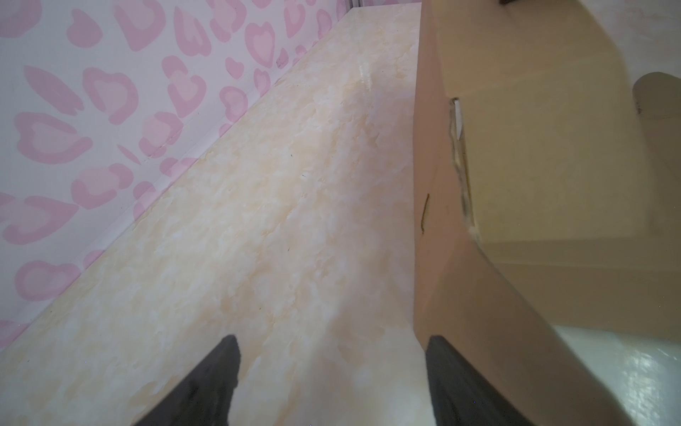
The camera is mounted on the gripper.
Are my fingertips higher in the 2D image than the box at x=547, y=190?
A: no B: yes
A
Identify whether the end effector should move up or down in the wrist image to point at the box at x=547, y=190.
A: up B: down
A
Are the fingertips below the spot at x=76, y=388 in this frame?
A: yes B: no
B
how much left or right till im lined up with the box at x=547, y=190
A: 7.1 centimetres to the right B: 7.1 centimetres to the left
A
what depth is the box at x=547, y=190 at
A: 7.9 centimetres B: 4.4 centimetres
A
